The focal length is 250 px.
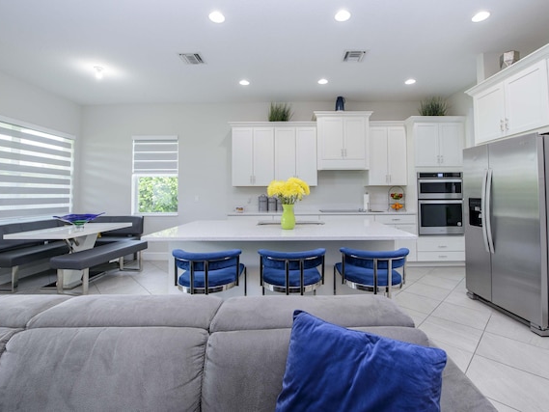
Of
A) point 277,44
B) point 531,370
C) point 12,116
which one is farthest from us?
point 12,116

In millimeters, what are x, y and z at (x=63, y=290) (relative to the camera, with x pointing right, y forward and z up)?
(-2633, 3233, -1060)

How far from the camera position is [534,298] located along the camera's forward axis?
2.19 metres

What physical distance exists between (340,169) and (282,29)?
2.45 m

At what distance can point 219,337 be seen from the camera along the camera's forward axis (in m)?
0.88

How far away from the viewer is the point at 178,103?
197 inches

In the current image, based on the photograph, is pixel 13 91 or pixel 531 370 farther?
pixel 13 91

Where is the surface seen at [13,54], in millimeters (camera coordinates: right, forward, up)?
(-3328, 3323, 1940)

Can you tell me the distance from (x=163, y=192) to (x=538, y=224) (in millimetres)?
5424

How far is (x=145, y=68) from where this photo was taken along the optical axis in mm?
3660

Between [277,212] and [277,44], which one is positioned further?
[277,212]

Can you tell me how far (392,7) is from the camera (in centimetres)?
244

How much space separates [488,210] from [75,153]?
6.62 metres

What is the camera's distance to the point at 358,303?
1018 millimetres

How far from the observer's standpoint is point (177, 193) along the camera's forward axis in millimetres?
5096

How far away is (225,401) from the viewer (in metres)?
0.79

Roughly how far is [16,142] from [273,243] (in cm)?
448

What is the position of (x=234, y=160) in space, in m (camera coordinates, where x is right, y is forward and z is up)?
(-0.71, 4.64, 0.82)

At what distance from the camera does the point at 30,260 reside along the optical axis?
3.35 metres

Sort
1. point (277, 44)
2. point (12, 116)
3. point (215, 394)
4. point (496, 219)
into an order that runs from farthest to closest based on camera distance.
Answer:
point (12, 116)
point (277, 44)
point (496, 219)
point (215, 394)

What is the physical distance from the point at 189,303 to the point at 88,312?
0.37 metres

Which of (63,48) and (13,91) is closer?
(63,48)

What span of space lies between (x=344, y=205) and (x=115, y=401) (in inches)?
180
